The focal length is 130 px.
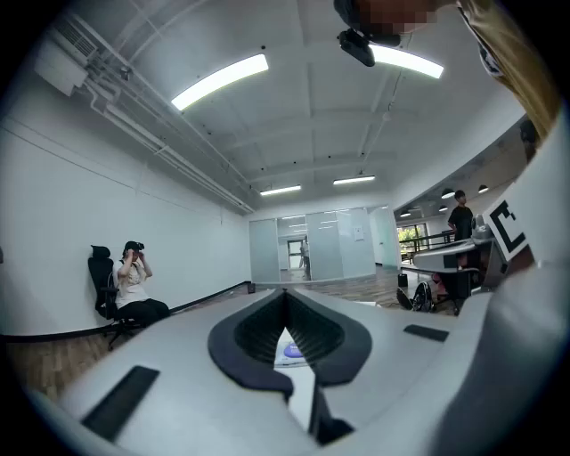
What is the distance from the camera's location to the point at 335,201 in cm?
463.9

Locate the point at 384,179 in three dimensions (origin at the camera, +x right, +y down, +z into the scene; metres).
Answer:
(3.935, -1.808, 4.372)

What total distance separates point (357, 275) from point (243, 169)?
507.9 cm

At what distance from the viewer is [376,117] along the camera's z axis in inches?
88.05

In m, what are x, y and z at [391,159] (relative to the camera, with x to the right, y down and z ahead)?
(3.603, -2.202, 3.504)

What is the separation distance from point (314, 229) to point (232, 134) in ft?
12.314

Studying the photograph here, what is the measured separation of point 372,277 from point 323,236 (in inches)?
83.59

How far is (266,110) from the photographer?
7.327 ft

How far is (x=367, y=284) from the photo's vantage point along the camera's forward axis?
10.307ft

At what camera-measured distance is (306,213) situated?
15.650 feet

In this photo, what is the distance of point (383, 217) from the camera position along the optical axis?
437.6cm

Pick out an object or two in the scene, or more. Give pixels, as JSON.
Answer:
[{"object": "pack", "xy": [289, 354]}]

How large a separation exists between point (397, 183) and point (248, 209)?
541.6cm

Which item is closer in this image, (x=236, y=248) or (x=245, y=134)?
(x=245, y=134)

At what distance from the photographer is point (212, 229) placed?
334.2 centimetres

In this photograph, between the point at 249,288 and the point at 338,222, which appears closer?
the point at 249,288

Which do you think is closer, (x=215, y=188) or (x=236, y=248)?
(x=215, y=188)

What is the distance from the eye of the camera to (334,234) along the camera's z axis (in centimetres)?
441.2
